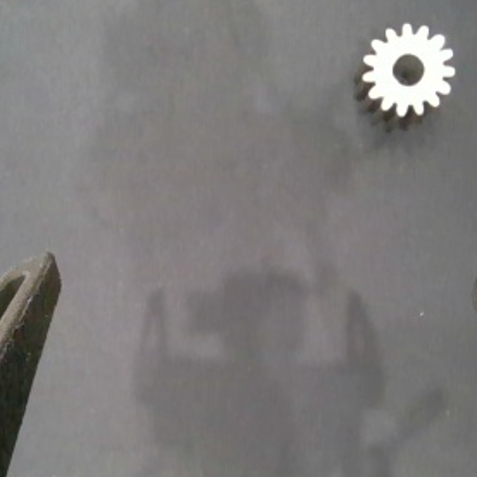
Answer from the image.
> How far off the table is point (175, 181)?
0.0 cm
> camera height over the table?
29.5 cm
